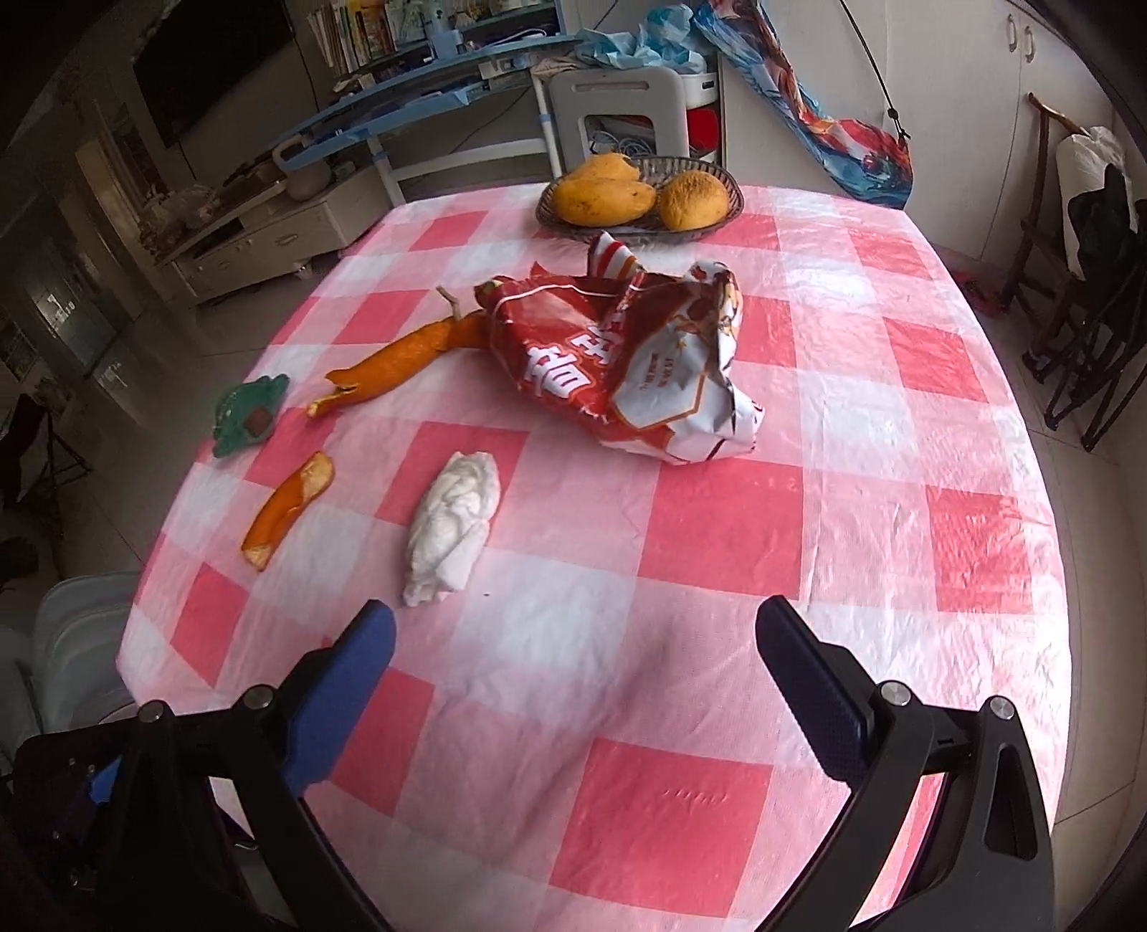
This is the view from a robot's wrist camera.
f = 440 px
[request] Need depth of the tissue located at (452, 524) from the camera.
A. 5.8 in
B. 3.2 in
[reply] A. 5.8 in
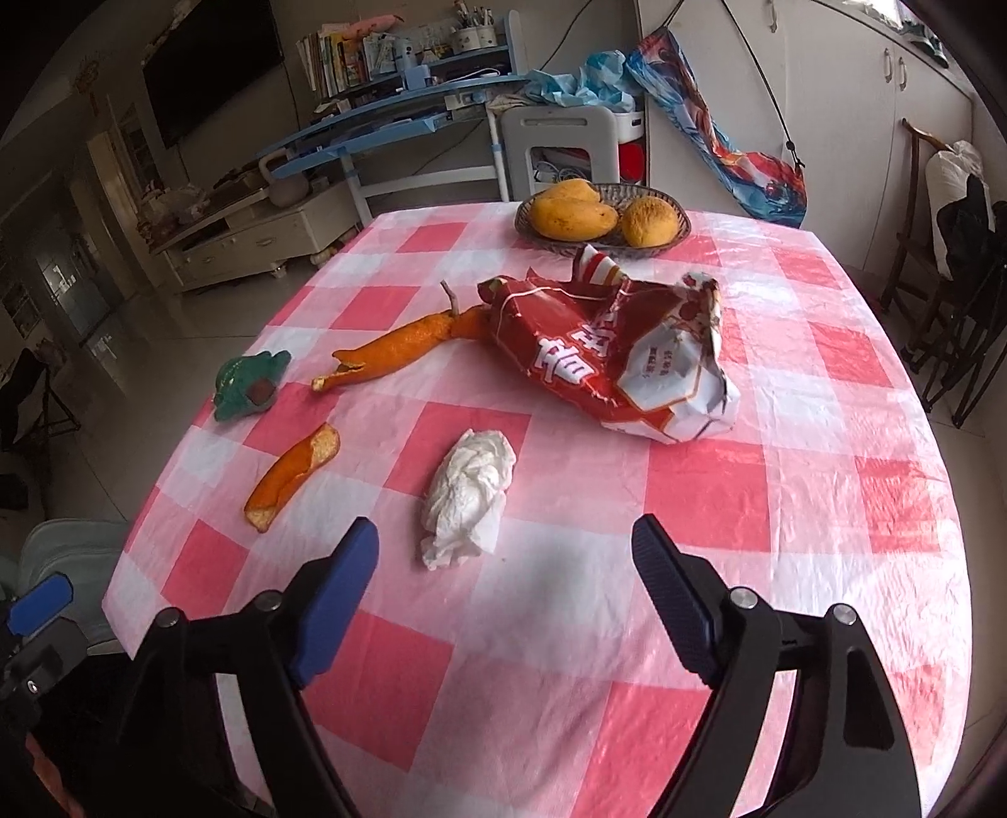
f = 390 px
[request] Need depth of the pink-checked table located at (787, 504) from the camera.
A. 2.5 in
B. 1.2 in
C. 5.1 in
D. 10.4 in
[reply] C. 5.1 in
